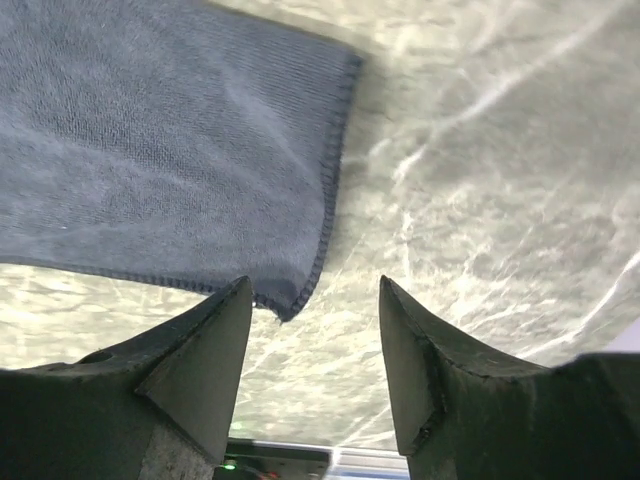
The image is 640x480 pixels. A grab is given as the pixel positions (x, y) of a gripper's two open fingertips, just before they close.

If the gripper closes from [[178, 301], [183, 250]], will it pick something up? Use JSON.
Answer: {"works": true}

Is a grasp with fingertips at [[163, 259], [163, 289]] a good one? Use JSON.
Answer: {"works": true}

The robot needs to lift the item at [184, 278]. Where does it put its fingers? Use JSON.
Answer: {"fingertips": [[174, 295], [175, 253]]}

